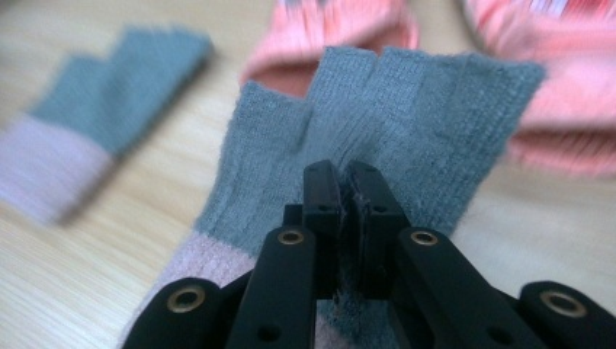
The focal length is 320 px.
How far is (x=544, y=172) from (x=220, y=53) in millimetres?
224

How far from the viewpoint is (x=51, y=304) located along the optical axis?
16.2cm

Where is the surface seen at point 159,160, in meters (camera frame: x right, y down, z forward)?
(-0.093, -0.009, 0.198)

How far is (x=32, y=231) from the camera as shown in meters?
0.183

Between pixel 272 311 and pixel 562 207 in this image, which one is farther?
pixel 562 207

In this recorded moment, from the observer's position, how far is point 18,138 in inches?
8.41

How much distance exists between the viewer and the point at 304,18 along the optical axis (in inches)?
7.32

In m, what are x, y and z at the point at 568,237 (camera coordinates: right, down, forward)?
(0.128, 0.030, 0.152)

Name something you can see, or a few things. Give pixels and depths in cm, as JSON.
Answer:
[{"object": "worktop", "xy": [66, 277], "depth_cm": 16.8}]

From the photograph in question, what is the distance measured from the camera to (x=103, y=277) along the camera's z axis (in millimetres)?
166

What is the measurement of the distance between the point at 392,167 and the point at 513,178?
10.8 centimetres

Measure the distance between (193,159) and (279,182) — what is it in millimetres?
112

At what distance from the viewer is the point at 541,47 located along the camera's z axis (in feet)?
0.496

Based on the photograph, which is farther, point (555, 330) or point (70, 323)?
point (70, 323)

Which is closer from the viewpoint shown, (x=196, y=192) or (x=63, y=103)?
(x=196, y=192)

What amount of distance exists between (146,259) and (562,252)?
210 millimetres

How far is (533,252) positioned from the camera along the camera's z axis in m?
0.151

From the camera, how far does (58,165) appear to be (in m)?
0.199
